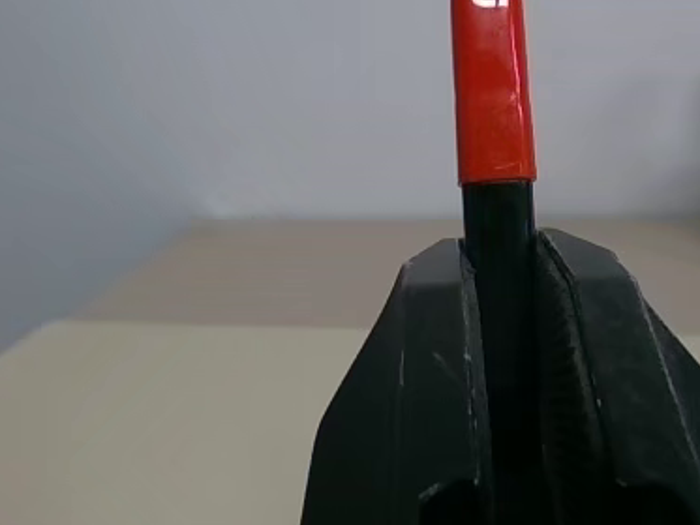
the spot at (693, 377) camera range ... 2.6 inches.
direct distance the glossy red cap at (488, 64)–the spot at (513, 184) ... 0.6 inches.
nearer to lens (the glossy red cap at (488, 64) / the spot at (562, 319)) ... The spot at (562, 319).
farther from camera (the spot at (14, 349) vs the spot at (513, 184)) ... The spot at (14, 349).
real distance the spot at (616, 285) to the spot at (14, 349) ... 18.5 inches.
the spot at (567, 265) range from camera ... 3.1 inches.
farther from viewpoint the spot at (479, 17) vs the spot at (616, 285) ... The spot at (479, 17).
